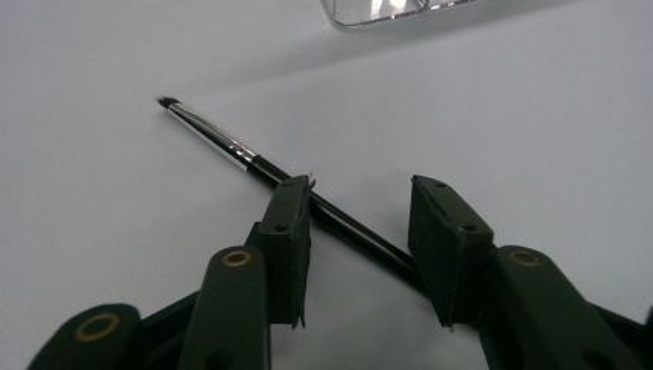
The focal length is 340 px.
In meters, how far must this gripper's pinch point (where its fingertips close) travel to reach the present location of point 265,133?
0.046

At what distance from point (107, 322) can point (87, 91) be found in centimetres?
12.2

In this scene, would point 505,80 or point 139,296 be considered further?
point 505,80

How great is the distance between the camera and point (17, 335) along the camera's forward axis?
0.325 ft

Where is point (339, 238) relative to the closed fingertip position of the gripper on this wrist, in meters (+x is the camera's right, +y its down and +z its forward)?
(-0.006, 0.010, -0.003)

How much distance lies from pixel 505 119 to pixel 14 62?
211mm

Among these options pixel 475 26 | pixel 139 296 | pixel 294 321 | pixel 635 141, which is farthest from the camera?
pixel 475 26

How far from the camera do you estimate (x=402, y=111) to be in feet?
0.438

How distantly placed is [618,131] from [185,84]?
17.4 centimetres

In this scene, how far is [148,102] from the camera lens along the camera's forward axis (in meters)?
0.137

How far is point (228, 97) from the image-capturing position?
13.7 centimetres

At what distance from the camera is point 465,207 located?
0.076m

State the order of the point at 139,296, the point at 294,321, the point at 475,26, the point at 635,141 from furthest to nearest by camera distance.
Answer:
the point at 475,26, the point at 635,141, the point at 139,296, the point at 294,321

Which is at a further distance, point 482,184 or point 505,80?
point 505,80

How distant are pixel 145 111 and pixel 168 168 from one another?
30 mm

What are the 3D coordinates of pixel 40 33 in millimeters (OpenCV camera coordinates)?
(-134, -71, 155)

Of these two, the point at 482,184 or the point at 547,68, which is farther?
the point at 547,68

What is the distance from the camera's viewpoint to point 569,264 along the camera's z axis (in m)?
0.106

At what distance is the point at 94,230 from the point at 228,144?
54 mm

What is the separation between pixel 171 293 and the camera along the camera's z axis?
103mm

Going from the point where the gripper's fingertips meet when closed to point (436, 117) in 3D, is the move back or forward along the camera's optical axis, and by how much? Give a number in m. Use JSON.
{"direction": "forward", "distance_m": 0.018}

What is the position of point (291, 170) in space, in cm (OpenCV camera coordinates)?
(-1.3, -0.5, 12.2)

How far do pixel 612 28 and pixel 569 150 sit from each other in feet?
0.251

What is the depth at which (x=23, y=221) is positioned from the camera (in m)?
0.115

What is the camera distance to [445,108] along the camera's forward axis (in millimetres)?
134

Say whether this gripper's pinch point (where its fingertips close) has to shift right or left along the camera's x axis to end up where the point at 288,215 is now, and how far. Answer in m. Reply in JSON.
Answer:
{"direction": "left", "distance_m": 0.019}

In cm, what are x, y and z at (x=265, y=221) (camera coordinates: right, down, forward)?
(-1.4, 0.8, 7.6)
